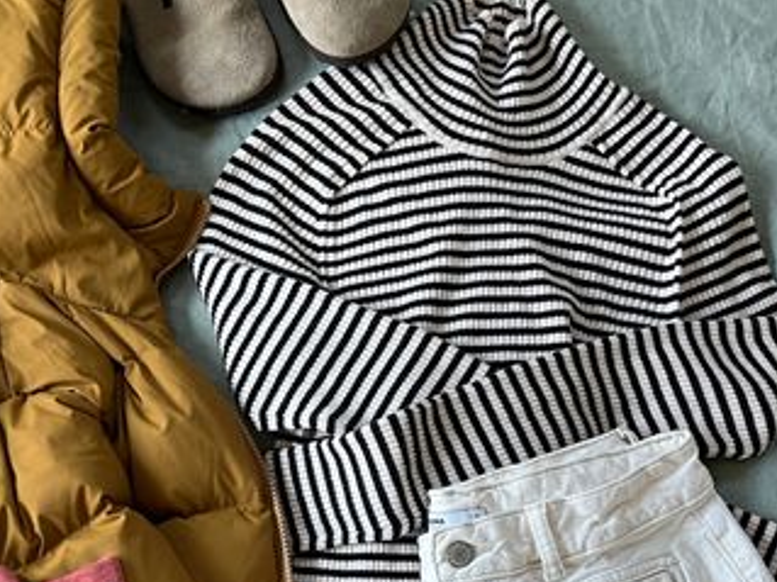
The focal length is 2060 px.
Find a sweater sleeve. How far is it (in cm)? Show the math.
Pixel: (585, 376)
Edge pixels: (298, 536), (766, 259)
Apparent size = sqrt((766 - 298)**2 + (536 - 259)**2) = 544 px
Physical size ~ 40.0 cm
Distance from the camera = focal length * physical size / apparent size = 2060 * 40.0 / 544 = 151.5 cm
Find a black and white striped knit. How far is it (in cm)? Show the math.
Pixel: (481, 293)
Edge pixels: (242, 405), (734, 166)
Apparent size = sqrt((734 - 242)**2 + (405 - 166)**2) = 547 px
Physical size ~ 41.0 cm
Distance from the camera = focal length * physical size / apparent size = 2060 * 41.0 / 547 = 154.4 cm
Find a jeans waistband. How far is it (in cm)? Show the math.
Pixel: (563, 502)
Edge pixels: (425, 544), (700, 463)
Apparent size = sqrt((700 - 425)**2 + (544 - 463)**2) = 287 px
Physical size ~ 20.3 cm
Distance from the camera = focal length * physical size / apparent size = 2060 * 20.3 / 287 = 145.7 cm
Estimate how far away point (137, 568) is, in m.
1.394
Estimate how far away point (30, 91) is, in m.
1.500
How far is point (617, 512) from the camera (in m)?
1.461
